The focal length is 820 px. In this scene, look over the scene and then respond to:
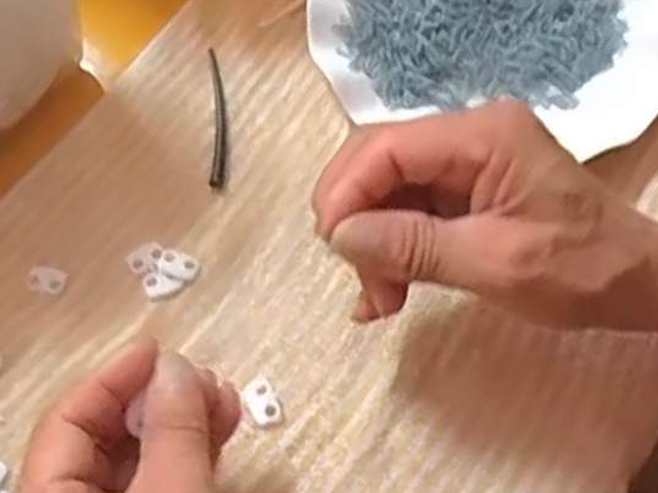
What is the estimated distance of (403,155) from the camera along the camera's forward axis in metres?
0.290

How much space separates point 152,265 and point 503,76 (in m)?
0.202

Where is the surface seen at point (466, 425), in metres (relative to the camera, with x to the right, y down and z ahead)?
(0.058, 0.076, 0.353)

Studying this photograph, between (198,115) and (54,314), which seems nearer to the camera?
(54,314)

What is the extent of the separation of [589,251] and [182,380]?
0.147 metres

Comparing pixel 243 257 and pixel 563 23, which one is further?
pixel 563 23

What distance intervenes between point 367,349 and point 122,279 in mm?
118

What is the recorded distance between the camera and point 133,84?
0.429 metres

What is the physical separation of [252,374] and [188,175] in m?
0.107

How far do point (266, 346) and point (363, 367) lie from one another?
44 millimetres

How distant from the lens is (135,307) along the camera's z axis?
0.371 metres

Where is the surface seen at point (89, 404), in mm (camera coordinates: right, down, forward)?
(-82, 54, 278)

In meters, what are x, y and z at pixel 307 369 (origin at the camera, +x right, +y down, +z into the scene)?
(-0.009, 0.054, 0.361)

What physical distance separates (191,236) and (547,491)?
0.192 m

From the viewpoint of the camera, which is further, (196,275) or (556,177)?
(196,275)

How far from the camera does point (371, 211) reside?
294 mm

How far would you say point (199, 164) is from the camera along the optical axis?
0.404 metres

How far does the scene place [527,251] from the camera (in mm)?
278

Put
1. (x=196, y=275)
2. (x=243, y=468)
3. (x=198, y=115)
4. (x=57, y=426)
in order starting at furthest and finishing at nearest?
(x=198, y=115)
(x=196, y=275)
(x=243, y=468)
(x=57, y=426)

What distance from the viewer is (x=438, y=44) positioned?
0.426 m

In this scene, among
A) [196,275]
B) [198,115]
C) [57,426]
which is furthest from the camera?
[198,115]

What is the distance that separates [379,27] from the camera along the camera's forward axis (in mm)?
425

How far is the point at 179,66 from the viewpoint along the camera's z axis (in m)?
0.433
